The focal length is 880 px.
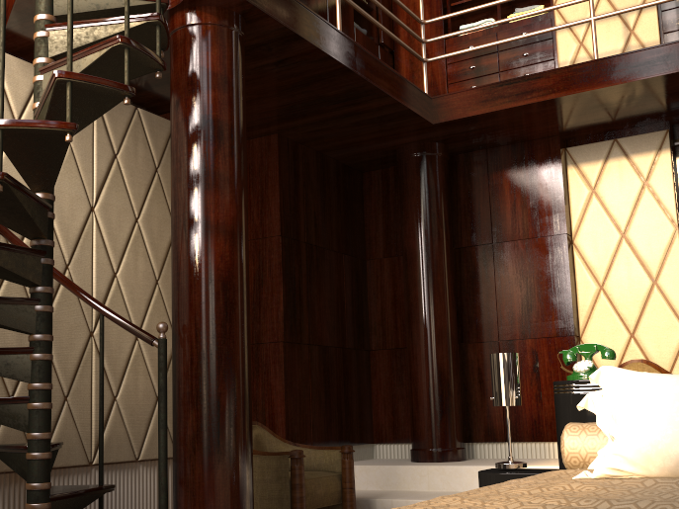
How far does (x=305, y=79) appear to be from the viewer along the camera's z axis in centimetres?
434

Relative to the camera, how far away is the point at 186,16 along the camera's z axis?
139 inches

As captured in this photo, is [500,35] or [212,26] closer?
[212,26]

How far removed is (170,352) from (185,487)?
1.29 meters

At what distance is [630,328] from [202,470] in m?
2.92

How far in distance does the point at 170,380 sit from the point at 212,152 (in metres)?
1.46

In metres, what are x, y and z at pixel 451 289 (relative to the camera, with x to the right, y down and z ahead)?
(0.67, 0.21, 5.32)

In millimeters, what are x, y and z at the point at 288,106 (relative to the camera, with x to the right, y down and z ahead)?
(-276, -790, 4696)

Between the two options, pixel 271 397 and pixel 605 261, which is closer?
pixel 271 397

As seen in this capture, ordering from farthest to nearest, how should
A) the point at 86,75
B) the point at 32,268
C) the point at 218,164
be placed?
1. the point at 218,164
2. the point at 32,268
3. the point at 86,75

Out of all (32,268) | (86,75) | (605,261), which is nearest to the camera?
(86,75)

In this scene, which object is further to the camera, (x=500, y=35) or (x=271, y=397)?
(x=500, y=35)

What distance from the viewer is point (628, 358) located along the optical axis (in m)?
5.09

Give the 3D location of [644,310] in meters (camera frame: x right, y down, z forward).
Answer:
(1.75, 0.32, 5.09)

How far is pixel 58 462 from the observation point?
12.1 ft

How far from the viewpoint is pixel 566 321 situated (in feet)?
17.1

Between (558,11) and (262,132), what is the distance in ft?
6.77

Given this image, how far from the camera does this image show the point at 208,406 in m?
3.25

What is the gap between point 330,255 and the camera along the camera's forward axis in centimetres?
550

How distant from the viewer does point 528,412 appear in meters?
5.24

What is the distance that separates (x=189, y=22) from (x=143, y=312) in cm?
148

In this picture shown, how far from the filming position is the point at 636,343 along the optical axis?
5.09 metres

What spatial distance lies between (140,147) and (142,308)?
820mm
